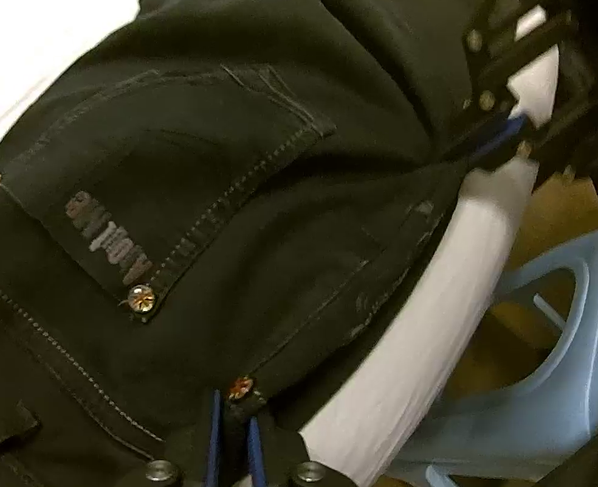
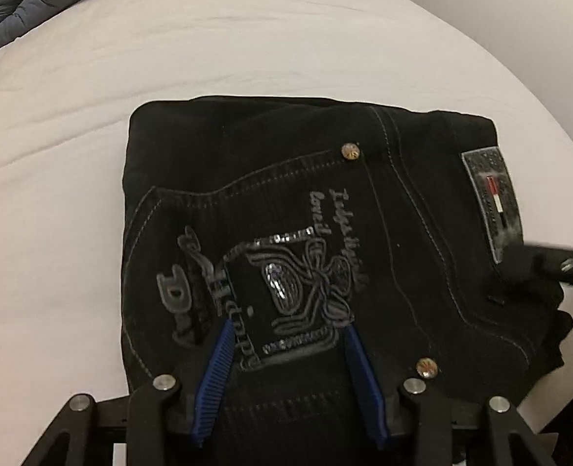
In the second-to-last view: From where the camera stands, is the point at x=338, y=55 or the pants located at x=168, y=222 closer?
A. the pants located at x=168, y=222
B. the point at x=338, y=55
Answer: A.
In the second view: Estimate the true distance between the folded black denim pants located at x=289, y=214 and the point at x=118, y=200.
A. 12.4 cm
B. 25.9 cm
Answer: A.
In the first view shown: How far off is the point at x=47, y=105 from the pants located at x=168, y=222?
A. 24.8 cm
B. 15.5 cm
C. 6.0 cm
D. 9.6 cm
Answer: D.
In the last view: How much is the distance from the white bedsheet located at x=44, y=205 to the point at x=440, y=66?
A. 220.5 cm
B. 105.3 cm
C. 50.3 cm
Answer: C.
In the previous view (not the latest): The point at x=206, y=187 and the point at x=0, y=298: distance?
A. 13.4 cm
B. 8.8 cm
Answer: B.
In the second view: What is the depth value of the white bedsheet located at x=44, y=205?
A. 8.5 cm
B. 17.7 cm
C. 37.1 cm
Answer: B.
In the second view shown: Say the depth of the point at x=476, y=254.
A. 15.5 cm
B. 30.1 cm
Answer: A.
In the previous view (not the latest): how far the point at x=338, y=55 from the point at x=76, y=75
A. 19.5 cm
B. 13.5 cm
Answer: B.
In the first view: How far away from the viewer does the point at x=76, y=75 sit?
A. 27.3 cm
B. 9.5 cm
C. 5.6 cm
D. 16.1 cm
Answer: D.
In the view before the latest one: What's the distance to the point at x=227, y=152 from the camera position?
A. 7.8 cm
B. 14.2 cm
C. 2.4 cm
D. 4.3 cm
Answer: B.
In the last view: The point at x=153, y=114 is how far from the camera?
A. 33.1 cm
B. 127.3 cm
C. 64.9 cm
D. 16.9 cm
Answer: D.
